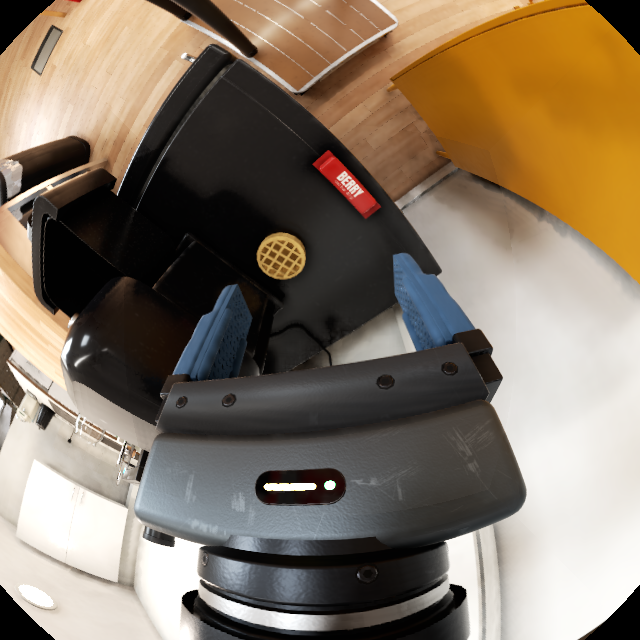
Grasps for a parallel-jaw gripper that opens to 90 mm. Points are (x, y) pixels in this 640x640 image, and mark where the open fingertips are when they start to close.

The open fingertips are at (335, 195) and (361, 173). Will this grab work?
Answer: Yes

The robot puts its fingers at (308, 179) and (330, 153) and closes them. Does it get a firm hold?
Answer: No

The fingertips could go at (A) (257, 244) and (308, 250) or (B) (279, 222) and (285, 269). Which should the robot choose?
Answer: A

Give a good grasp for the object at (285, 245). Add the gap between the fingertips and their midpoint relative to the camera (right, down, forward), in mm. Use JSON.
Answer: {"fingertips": [[257, 247], [306, 261]], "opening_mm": 90, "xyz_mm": [-66, -114, 420]}

